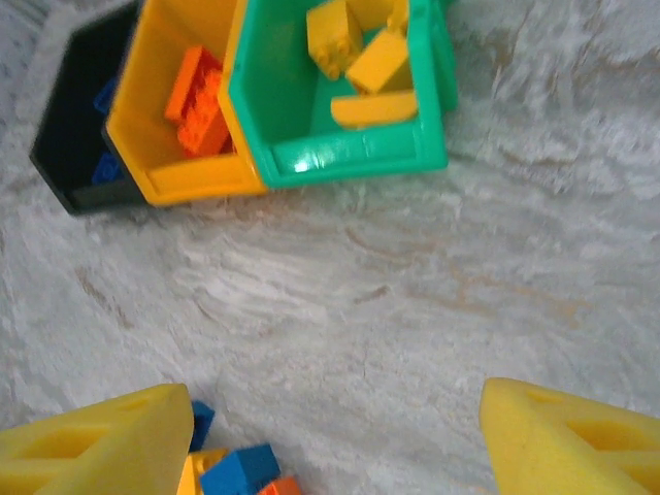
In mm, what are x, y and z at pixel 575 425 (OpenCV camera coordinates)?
(43, 31, 69)

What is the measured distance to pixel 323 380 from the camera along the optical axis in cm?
24.5

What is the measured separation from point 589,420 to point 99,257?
43.0 centimetres

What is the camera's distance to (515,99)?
0.24 meters

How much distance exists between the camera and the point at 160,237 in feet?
1.18

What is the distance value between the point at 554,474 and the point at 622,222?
0.17 meters

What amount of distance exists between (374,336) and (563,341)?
0.10 metres

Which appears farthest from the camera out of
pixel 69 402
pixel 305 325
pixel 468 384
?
pixel 69 402

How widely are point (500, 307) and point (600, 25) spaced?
0.559 ft

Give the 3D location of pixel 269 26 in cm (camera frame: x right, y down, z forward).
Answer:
(-4.1, -14.6, 26.3)

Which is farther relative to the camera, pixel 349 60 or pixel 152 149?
pixel 152 149

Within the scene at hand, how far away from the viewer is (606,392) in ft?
0.58

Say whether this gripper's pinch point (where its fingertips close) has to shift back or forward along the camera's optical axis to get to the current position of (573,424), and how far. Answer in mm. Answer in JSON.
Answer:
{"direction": "back", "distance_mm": 24}

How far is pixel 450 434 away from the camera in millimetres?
203

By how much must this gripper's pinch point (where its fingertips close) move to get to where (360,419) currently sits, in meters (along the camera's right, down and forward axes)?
(0.015, 0.061, 0.134)

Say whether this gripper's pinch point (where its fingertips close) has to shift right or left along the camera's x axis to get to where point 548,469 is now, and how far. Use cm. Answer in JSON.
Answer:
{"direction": "right", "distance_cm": 3.5}

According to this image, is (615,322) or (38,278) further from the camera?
(38,278)

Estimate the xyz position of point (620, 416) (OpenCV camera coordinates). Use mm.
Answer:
(51, 30, 70)

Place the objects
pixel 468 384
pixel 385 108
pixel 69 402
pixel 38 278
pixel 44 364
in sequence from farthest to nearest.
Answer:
1. pixel 38 278
2. pixel 44 364
3. pixel 69 402
4. pixel 385 108
5. pixel 468 384

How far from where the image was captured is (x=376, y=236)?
25.6cm

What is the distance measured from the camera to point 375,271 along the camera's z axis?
0.816 ft

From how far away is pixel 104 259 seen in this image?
0.39 m

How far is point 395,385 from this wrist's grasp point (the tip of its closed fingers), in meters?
0.14

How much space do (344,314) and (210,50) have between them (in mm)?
290

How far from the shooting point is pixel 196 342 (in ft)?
1.00

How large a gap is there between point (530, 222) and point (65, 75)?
1.396 ft

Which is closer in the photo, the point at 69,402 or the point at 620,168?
the point at 620,168
